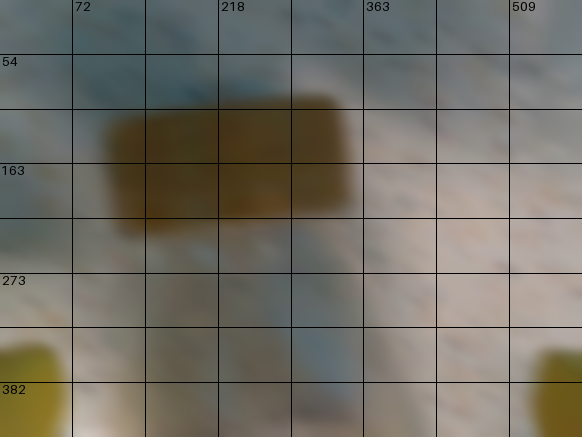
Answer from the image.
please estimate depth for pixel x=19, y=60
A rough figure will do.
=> 102 mm
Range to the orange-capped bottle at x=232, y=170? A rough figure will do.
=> 77 mm
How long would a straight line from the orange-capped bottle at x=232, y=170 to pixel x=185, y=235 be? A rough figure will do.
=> 12 mm
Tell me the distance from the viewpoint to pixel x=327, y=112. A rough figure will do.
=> 85 mm
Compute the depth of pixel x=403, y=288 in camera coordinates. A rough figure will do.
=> 139 mm
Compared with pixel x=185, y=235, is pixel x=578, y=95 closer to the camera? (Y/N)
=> N
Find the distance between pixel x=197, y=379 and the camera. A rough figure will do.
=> 87 mm
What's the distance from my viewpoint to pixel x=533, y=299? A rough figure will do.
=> 152 mm
